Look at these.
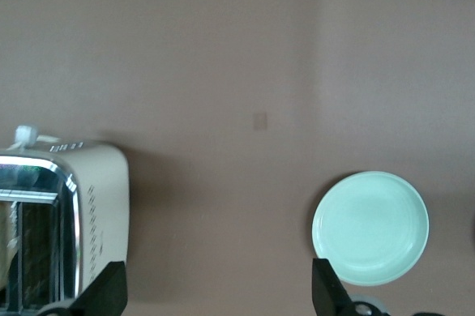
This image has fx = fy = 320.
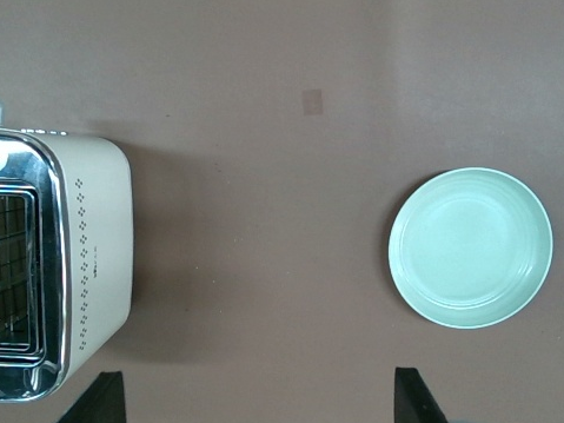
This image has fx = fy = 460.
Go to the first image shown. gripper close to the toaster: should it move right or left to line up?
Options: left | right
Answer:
left
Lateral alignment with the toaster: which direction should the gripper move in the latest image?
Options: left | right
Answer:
left
